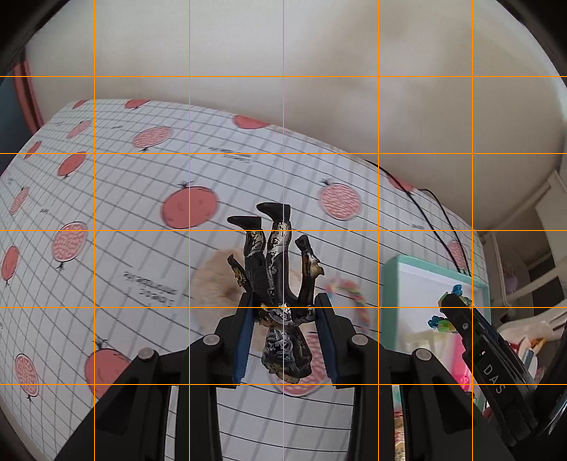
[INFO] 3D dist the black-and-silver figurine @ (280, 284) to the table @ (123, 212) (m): 0.23
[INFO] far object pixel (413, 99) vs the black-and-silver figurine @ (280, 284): pixel (413, 99)
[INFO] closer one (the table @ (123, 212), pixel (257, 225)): pixel (257, 225)
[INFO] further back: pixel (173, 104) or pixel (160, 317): pixel (173, 104)
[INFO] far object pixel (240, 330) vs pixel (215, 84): pixel (215, 84)
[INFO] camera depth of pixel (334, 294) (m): 0.23
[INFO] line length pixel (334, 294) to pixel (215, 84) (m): 0.46
